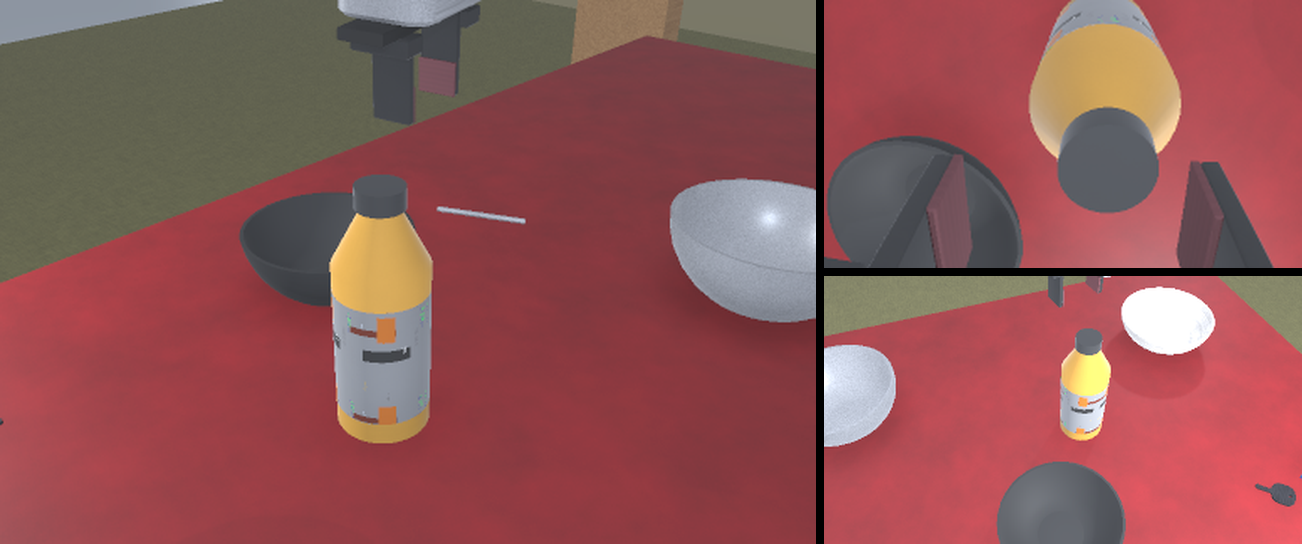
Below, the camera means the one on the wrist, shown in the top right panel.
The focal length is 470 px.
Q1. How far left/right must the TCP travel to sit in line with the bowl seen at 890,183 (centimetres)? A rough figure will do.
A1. Roughly 14 centimeters to the left.

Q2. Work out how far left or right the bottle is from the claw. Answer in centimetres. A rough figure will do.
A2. I'd say 1 centimeter to the right.

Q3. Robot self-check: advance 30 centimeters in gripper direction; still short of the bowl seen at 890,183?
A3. Nope

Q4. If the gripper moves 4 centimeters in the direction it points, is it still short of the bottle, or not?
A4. Yep

